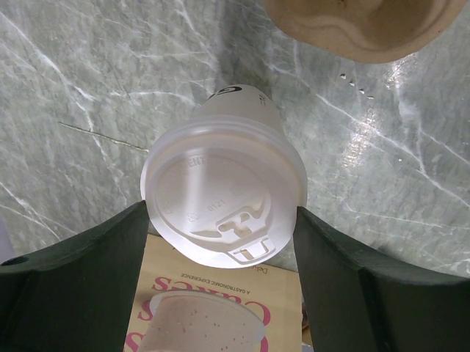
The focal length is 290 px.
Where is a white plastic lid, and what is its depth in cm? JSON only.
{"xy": [236, 122], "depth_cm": 12.7}
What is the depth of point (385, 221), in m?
0.30
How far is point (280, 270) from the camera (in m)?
0.36
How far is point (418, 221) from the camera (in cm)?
29.2
